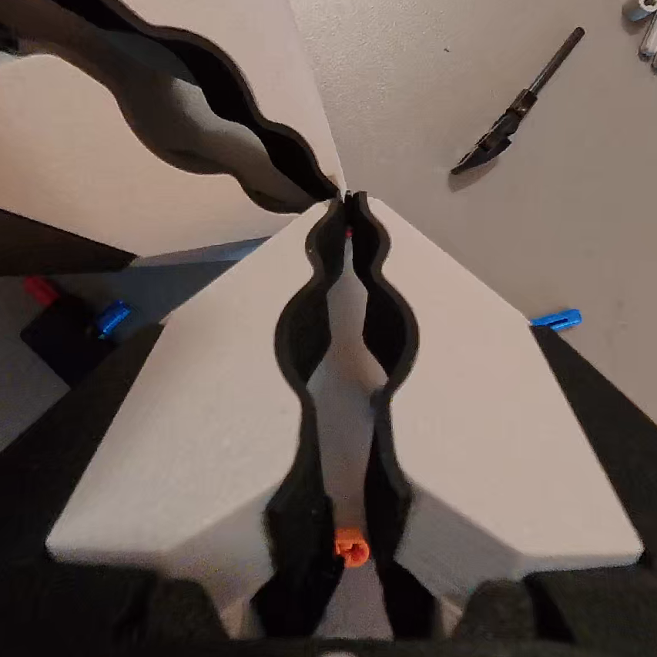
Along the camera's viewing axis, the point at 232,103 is 12.4 cm out.
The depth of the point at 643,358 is 19.0 cm.
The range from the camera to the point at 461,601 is 7.6 cm.
